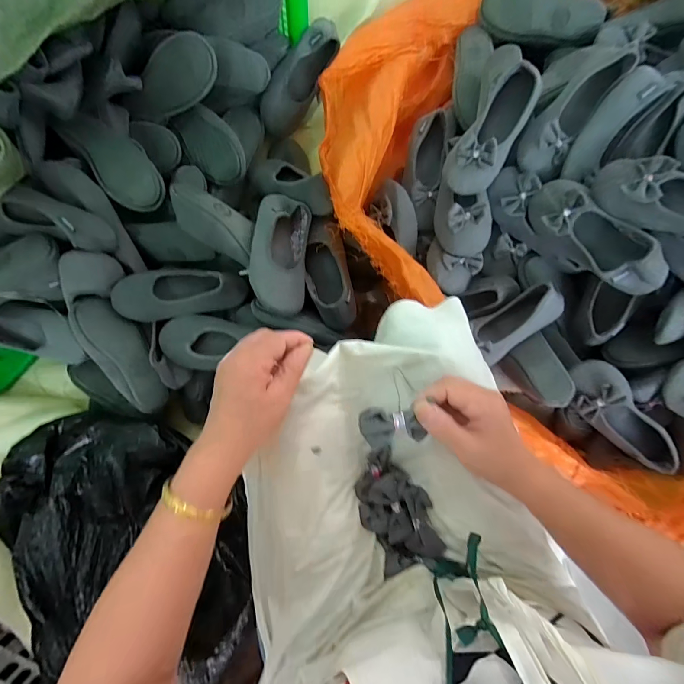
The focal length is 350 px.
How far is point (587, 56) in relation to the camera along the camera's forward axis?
2.167ft

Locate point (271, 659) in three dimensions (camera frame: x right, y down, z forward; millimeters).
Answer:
(-73, 329, 361)

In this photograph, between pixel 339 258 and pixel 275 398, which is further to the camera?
pixel 339 258

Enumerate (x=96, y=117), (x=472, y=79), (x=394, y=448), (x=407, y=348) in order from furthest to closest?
(x=472, y=79) > (x=96, y=117) > (x=394, y=448) > (x=407, y=348)

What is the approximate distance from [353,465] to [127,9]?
36.13 inches

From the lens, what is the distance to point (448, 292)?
670mm

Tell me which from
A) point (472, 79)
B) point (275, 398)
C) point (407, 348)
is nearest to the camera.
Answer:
point (275, 398)

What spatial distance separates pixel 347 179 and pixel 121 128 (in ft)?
1.573

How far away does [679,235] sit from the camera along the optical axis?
557 millimetres

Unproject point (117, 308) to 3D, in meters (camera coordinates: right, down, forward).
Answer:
(-0.418, -0.062, 0.648)

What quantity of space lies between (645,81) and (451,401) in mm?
692

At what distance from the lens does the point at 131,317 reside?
0.658m

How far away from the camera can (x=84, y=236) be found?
58.4 centimetres

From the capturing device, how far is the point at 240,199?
77.3 centimetres

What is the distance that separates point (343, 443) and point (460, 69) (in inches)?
32.71

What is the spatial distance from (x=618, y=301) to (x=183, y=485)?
745 millimetres

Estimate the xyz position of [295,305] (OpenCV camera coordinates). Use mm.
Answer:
(-82, -64, 613)

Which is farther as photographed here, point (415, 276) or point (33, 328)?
point (33, 328)

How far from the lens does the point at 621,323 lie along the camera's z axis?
0.630 m

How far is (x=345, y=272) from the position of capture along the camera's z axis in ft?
2.083

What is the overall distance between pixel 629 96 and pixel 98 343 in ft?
3.317

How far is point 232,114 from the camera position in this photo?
74.1cm

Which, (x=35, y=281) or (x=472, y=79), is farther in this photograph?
(x=472, y=79)
